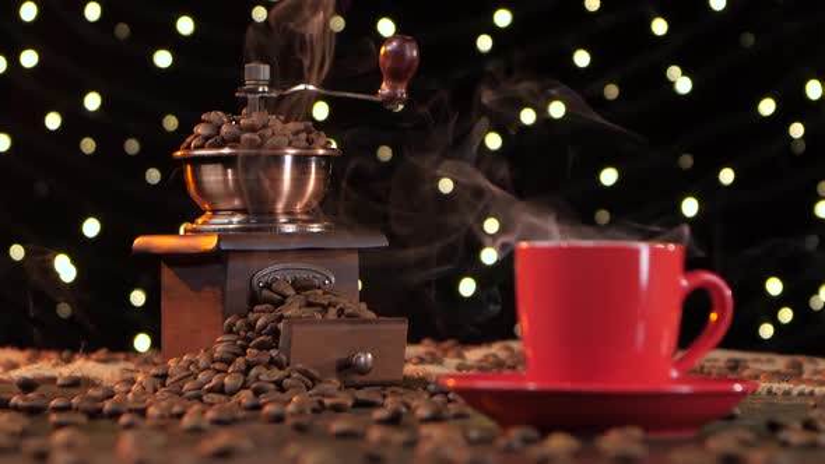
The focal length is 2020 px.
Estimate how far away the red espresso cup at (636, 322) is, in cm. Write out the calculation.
Edge pixels: (517, 312), (733, 312)
Actual size ≈ 9.2 cm
Size in pixels = 733 - 517 = 216 px
Depth = focal length × actual size / size in pixels = 2020 × 9.2 / 216 = 86.0 cm
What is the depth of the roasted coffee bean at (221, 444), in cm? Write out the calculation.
Edge pixels: (199, 453), (248, 437)
Actual size ≈ 2.1 cm
Size in pixels = √((248 - 199)² + (453 - 437)²) = 52 px
Depth = focal length × actual size / size in pixels = 2020 × 2.1 / 52 = 81.6 cm
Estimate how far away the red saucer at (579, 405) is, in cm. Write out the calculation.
Edge pixels: (439, 381), (756, 387)
Actual size ≈ 13.2 cm
Size in pixels = √((756 - 439)² + (387 - 381)²) = 317 px
Depth = focal length × actual size / size in pixels = 2020 × 13.2 / 317 = 84.1 cm
